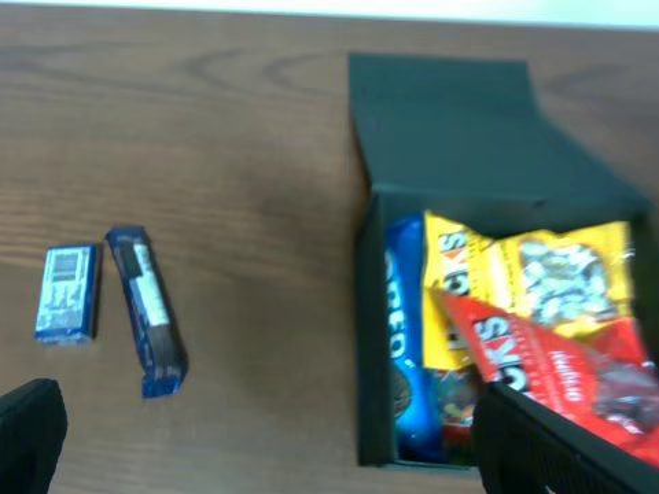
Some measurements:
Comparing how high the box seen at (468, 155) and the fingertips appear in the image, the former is higher.
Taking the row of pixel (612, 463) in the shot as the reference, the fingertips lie above it.
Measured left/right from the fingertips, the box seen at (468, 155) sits 7 inches to the right.
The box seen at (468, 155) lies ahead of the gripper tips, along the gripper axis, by 12 inches.
